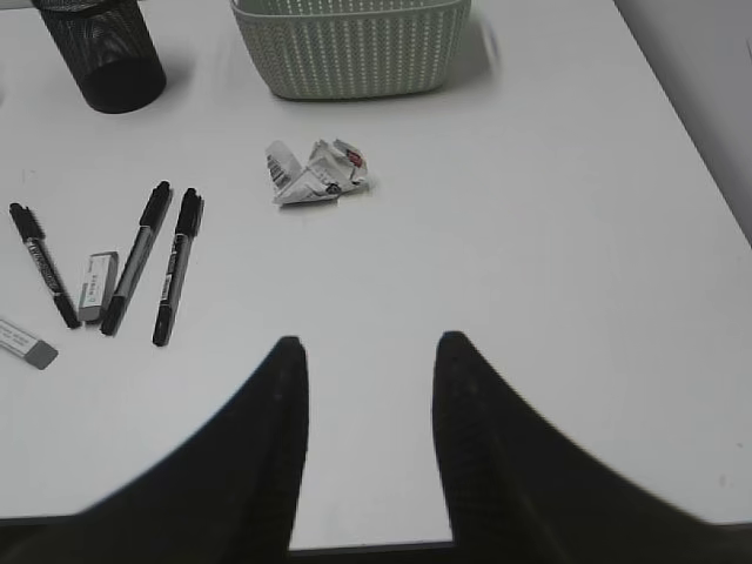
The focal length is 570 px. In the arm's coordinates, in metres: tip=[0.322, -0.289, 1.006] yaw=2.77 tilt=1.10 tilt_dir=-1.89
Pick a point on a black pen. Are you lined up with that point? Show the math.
Black pen: pixel (25, 220)
Spot straight below the gripper: below the picture
Error right in the picture ≈ -0.275 m
Error up in the picture ≈ 0.246 m
Picture right, in the arm's axes = (cos(yaw), sin(yaw)) = (cos(2.77), sin(2.77)) = (-0.932, 0.363)
Picture up, in the arm's axes = (-sin(yaw), cos(yaw)) = (-0.363, -0.932)
Move = error right × picture right + error up × picture up = -0.275 × (-0.932, 0.363) + 0.246 × (-0.363, -0.932) = (0.167, -0.329) m
Target = tip + move = (0.322, -0.289) + (0.167, -0.329) = (0.489, -0.618) m
Length of the move = √(0.167² + (-0.329)²) = 0.369 m
Lined up (within 0.02 m)? 0.369 ≥ 0.02, so no
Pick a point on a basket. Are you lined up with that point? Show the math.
Basket: pixel (317, 49)
Spot straight below the gripper: below the picture
Error right in the picture ≈ -0.052 m
Error up in the picture ≈ 0.374 m
Picture right, in the arm's axes = (cos(yaw), sin(yaw)) = (cos(2.77), sin(2.77)) = (-0.932, 0.363)
Picture up, in the arm's axes = (-sin(yaw), cos(yaw)) = (-0.363, -0.932)
Move = error right × picture right + error up × picture up = -0.052 × (-0.932, 0.363) + 0.374 × (-0.363, -0.932) = (-0.087, -0.367) m
Target = tip + move = (0.322, -0.289) + (-0.087, -0.367) = (0.235, -0.656) m
Length of the move = √((-0.087)² + (-0.367)²) = 0.377 m
Lined up (within 0.02 m)? 0.377 ≥ 0.02, so no
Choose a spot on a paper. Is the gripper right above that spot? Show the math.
Paper: pixel (335, 170)
Spot straight below the gripper: below the picture
Error right in the picture ≈ -0.041 m
Error up in the picture ≈ 0.271 m
Picture right, in the arm's axes = (cos(yaw), sin(yaw)) = (cos(2.77), sin(2.77)) = (-0.932, 0.363)
Picture up, in the arm's axes = (-sin(yaw), cos(yaw)) = (-0.363, -0.932)
Move = error right × picture right + error up × picture up = -0.041 × (-0.932, 0.363) + 0.271 × (-0.363, -0.932) = (-0.060, -0.267) m
Target = tip + move = (0.322, -0.289) + (-0.060, -0.267) = (0.262, -0.556) m
Length of the move = √((-0.060)² + (-0.267)²) = 0.274 m
Lined up (within 0.02 m)? 0.274 ≥ 0.02, so no
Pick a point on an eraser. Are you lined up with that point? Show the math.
Eraser: pixel (98, 288)
Spot straight below the gripper: below the picture
Error right in the picture ≈ -0.200 m
Error up in the picture ≈ 0.178 m
Picture right, in the arm's axes = (cos(yaw), sin(yaw)) = (cos(2.77), sin(2.77)) = (-0.932, 0.363)
Picture up, in the arm's axes = (-sin(yaw), cos(yaw)) = (-0.363, -0.932)
Move = error right × picture right + error up × picture up = -0.200 × (-0.932, 0.363) + 0.178 × (-0.363, -0.932) = (0.122, -0.238) m
Target = tip + move = (0.322, -0.289) + (0.122, -0.238) = (0.444, -0.527) m
Length of the move = √(0.122² + (-0.238)²) = 0.267 m
Lined up (within 0.02 m)? 0.267 ≥ 0.02, so no
